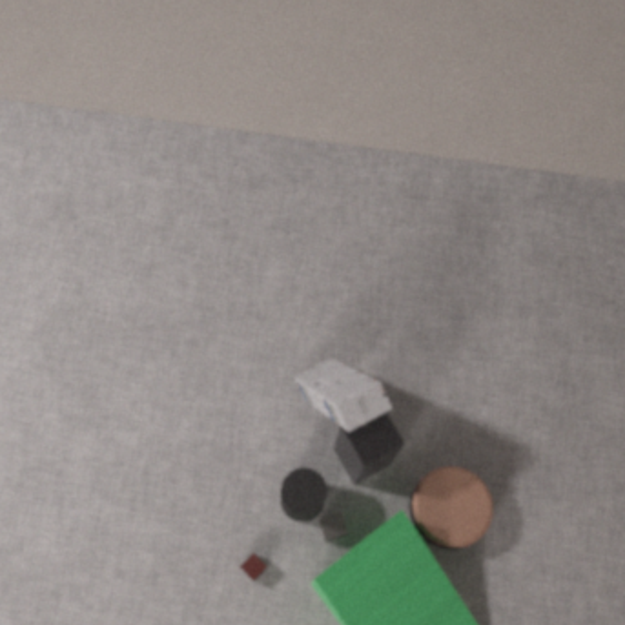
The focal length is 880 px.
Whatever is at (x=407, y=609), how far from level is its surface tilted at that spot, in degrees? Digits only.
26
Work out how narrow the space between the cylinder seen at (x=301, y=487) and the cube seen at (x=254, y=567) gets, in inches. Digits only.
2
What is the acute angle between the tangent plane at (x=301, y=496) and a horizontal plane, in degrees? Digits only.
0
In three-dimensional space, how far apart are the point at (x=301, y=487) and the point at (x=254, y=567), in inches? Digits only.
4
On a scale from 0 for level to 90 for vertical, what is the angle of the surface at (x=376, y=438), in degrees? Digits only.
0
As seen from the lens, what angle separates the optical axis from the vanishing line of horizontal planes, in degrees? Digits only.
69
